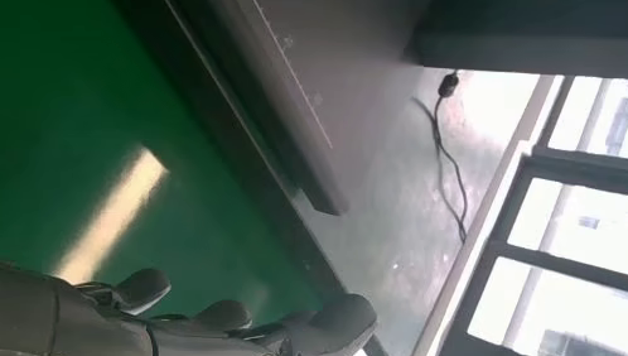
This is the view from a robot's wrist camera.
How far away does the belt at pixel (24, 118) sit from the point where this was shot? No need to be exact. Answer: 26 centimetres.
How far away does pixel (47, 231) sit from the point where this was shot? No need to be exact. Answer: 28 centimetres.
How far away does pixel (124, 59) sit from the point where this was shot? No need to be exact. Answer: 30 centimetres.
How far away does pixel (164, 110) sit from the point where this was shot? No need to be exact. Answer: 33 centimetres.
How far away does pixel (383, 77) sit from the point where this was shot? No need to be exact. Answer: 36 centimetres.
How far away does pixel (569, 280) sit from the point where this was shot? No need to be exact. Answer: 174 centimetres.
